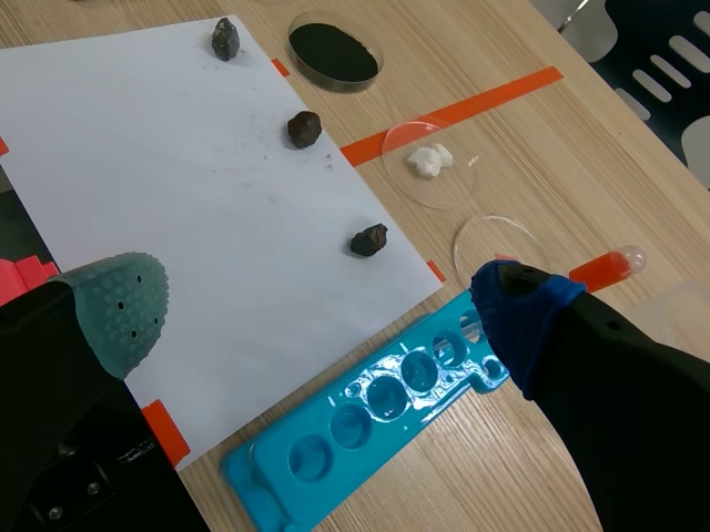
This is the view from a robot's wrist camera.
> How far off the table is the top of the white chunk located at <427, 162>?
0.017 meters
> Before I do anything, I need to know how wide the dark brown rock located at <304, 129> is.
0.028 meters
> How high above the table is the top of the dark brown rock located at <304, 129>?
0.021 meters
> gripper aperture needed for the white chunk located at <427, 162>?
0.027 meters
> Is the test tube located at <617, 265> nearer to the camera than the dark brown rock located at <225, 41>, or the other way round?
The test tube
